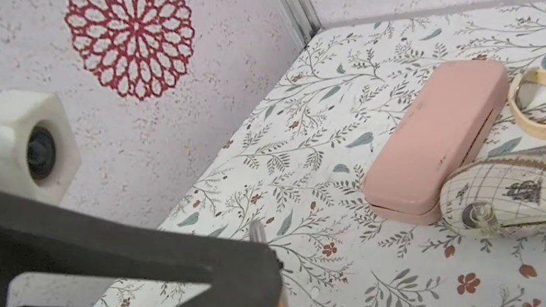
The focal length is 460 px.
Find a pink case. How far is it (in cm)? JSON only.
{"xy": [438, 137], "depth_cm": 38.7}
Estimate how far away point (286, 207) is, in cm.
48.2
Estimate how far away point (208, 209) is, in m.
0.551
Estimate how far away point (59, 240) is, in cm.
10.3
